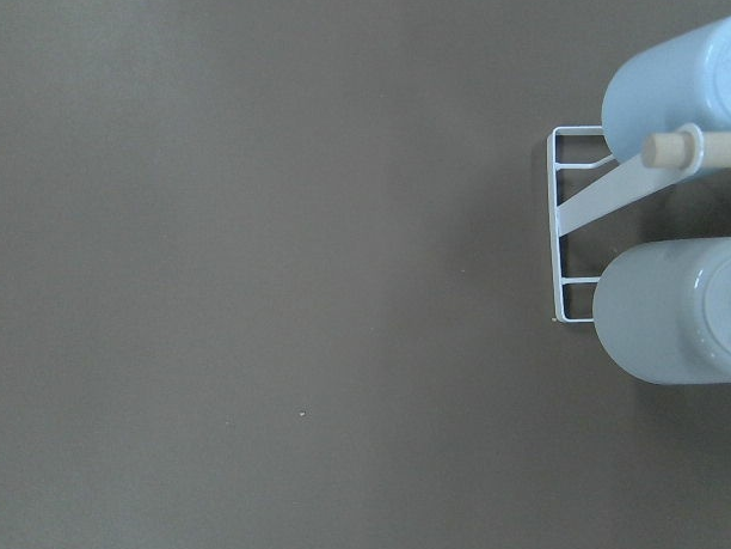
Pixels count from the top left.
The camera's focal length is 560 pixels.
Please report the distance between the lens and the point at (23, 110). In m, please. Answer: About 0.403 meters
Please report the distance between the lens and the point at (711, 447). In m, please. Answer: About 0.363 meters
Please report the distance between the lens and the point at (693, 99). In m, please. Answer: About 0.234 meters
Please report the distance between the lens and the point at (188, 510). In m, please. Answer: About 0.373 meters
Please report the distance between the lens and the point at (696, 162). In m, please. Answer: About 0.206 meters
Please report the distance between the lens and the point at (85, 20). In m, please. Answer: About 0.408 meters
